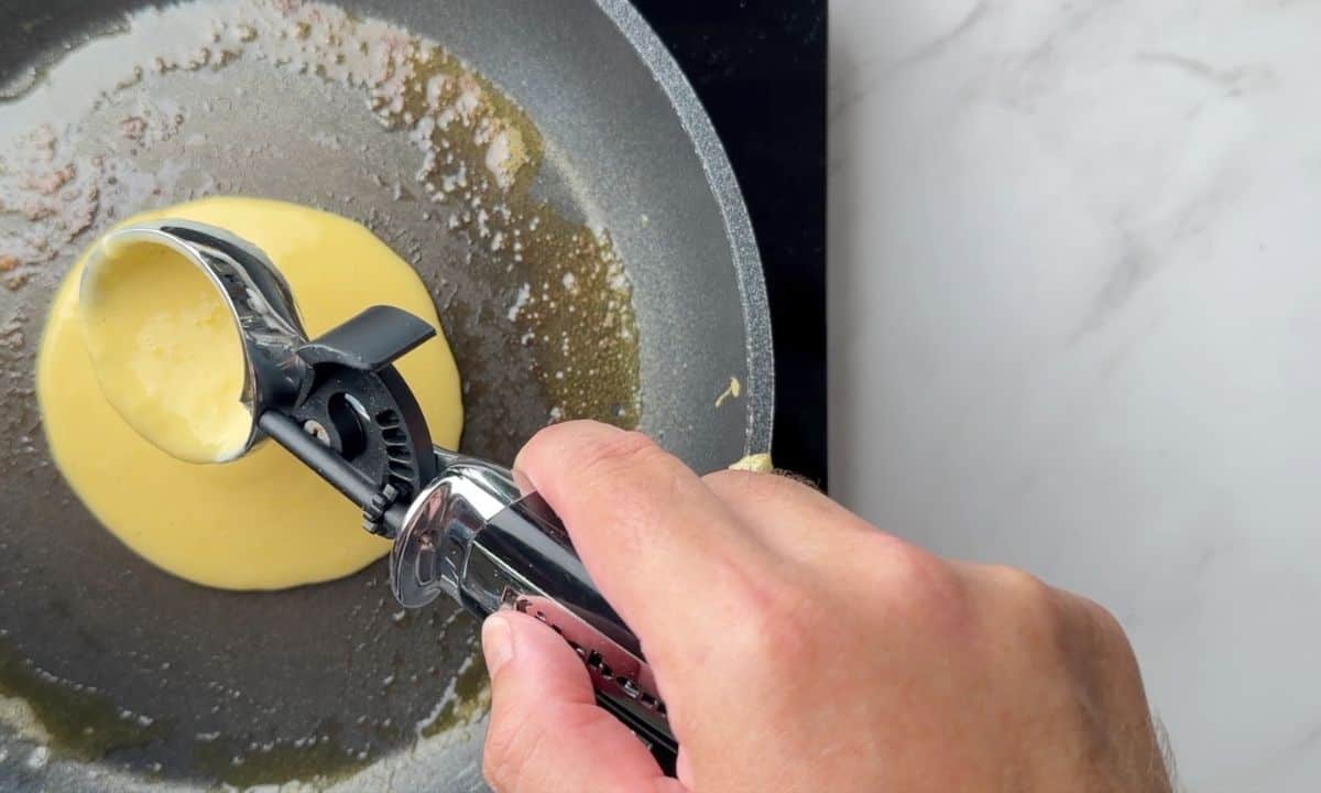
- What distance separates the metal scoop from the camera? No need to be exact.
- 316 mm.
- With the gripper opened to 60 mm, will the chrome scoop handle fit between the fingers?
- Yes.
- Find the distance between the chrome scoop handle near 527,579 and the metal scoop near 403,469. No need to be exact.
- 70 mm.
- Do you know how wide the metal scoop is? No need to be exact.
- 51 mm.
